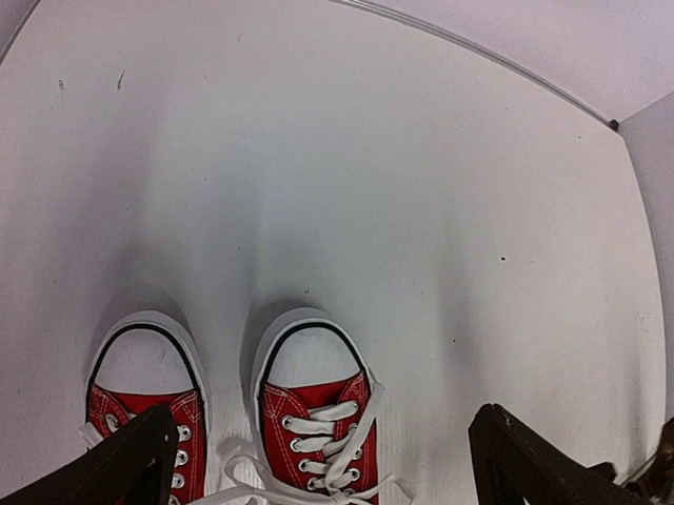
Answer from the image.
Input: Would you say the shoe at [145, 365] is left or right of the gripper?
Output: Left
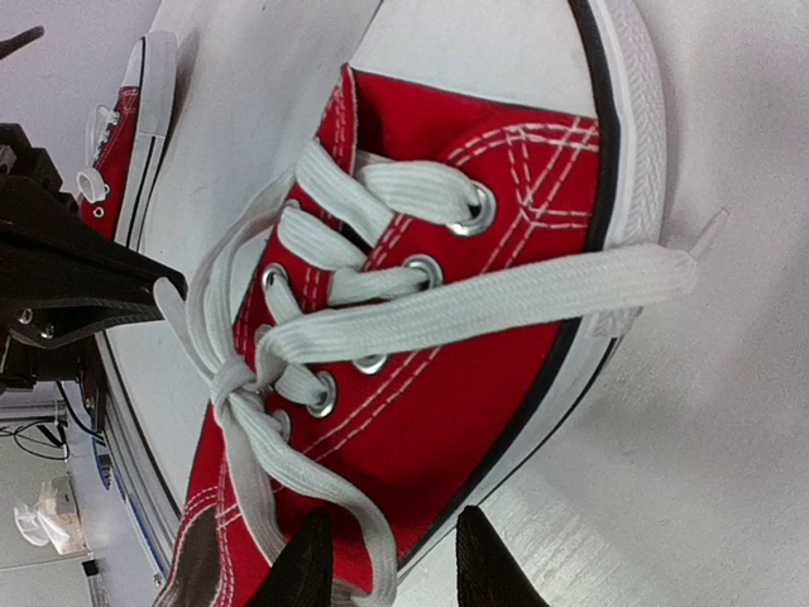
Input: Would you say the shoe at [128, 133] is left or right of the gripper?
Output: Left
